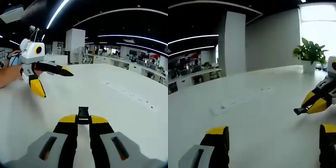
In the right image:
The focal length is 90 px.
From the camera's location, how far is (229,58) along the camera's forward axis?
2379 millimetres

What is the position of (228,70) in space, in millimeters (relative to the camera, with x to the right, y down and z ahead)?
(-670, -390, 2443)

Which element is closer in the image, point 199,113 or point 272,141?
point 272,141

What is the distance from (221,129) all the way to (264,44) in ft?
10.06

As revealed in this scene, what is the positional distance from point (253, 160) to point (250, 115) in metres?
0.13

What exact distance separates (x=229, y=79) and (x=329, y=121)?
66.1 cm

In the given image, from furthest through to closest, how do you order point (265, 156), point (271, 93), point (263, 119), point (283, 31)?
point (283, 31) > point (271, 93) > point (263, 119) > point (265, 156)

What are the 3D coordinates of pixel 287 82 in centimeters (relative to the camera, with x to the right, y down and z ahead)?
(20.7, -0.9, 48.5)

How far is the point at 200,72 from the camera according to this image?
83.98 inches

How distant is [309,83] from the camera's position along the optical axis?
43.4 centimetres

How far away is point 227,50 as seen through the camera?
2286 mm

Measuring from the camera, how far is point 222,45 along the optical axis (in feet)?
7.54

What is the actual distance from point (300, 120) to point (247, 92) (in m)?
0.25

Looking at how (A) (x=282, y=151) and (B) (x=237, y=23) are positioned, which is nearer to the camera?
(A) (x=282, y=151)

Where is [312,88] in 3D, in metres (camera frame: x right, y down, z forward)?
(0.285, 0.023, 0.350)

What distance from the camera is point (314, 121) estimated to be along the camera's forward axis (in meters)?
0.16

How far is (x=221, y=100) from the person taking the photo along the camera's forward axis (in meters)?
0.34

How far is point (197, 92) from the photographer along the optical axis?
1.549 ft

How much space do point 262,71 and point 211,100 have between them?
27.49 inches

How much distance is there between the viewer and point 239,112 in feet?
0.83

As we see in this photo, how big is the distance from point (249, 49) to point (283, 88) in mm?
3345

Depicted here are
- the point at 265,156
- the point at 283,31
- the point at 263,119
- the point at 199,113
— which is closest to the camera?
the point at 265,156
